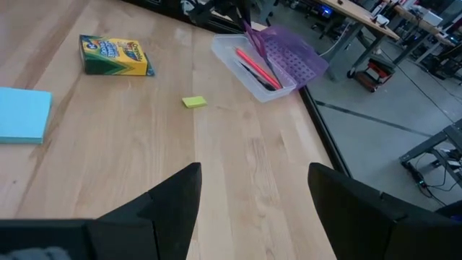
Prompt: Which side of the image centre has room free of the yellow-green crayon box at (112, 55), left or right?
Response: Right

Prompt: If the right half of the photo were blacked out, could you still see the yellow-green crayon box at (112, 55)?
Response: Yes

